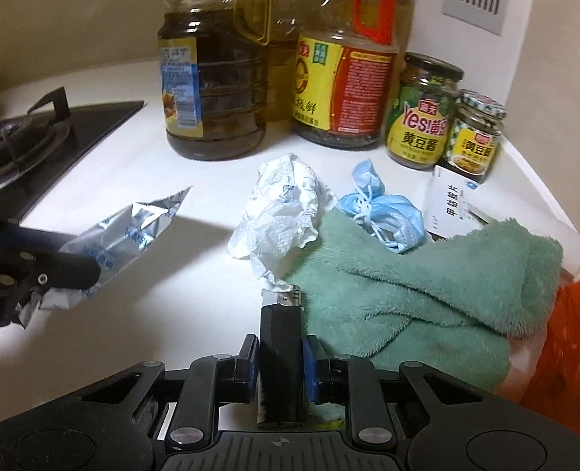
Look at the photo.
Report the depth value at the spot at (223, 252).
8.6 inches
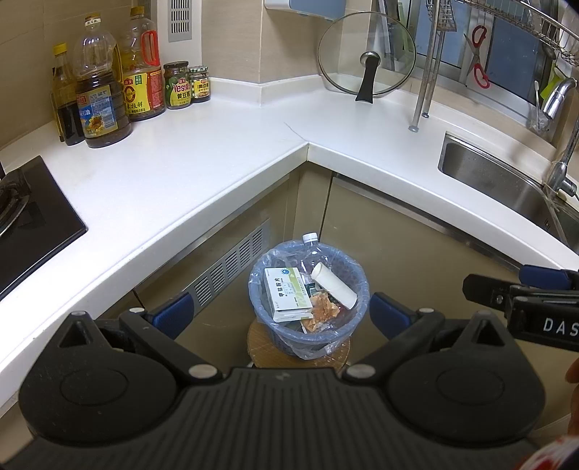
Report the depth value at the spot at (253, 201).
17.2 inches
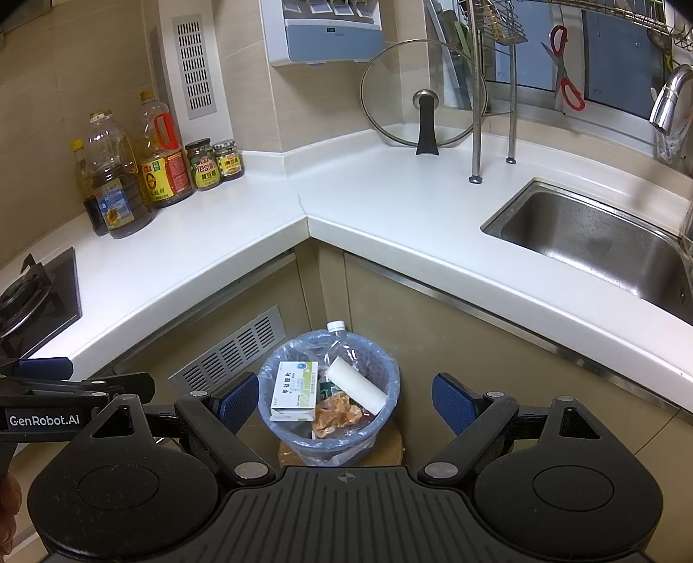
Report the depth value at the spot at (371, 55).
24.7 inches
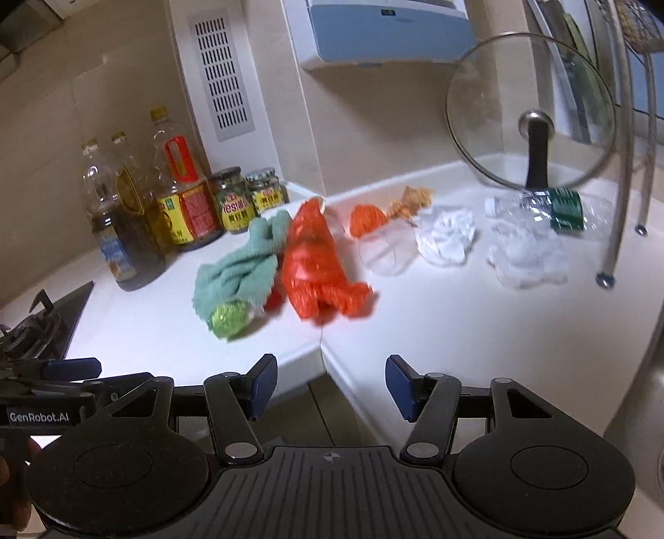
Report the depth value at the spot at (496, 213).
16.9 inches
